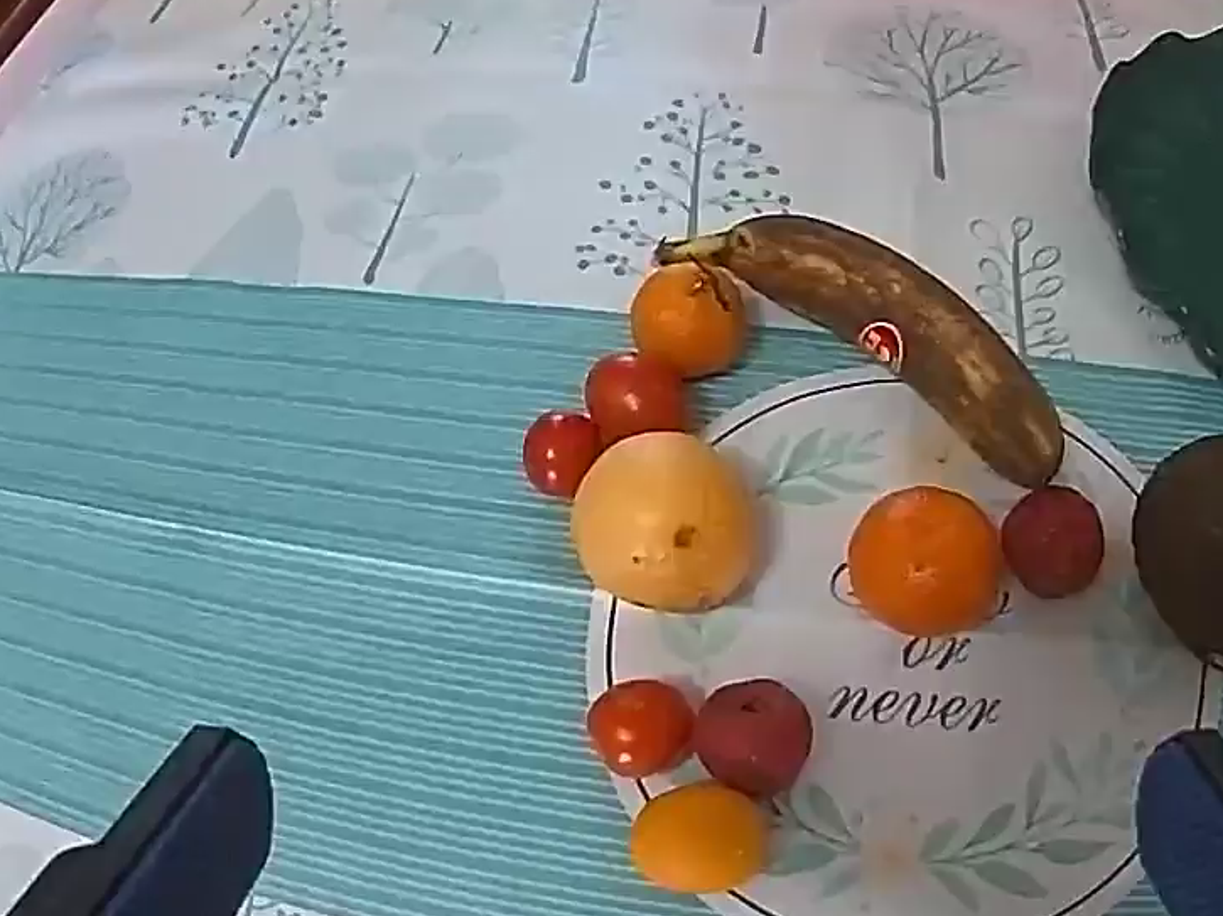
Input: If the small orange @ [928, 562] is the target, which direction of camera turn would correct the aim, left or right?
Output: Right.
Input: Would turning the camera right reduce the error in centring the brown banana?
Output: Yes.
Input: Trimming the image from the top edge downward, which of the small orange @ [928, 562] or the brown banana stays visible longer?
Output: The small orange.
